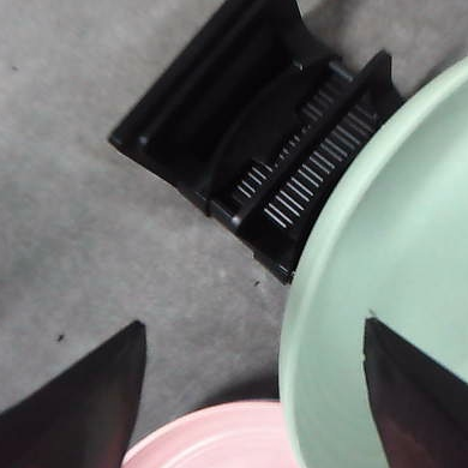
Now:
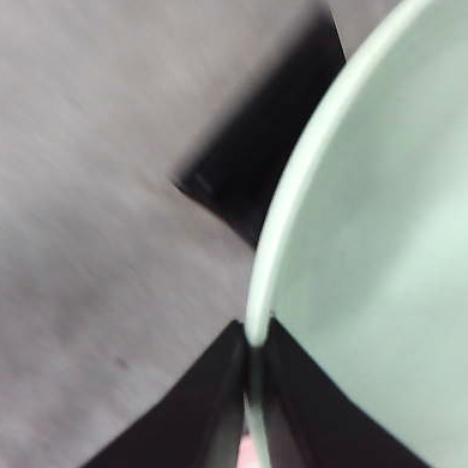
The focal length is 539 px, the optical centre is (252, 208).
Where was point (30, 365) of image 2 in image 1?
out of view
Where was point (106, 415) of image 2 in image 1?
hidden
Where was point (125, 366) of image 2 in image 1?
[66, 342]
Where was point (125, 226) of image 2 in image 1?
[64, 192]
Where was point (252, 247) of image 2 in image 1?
[201, 211]
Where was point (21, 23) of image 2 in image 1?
out of view
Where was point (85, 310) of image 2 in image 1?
[21, 283]
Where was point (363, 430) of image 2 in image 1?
on the gripper
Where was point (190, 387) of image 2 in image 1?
on the gripper
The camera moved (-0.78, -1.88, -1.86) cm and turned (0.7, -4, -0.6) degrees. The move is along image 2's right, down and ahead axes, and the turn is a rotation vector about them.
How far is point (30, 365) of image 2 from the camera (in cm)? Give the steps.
Match in image 1: out of view, so can't triangulate
Estimated depth ≈ 35.8 cm
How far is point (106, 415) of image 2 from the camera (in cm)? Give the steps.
Match in image 1: hidden, so can't triangulate
Estimated depth ≈ 34.0 cm
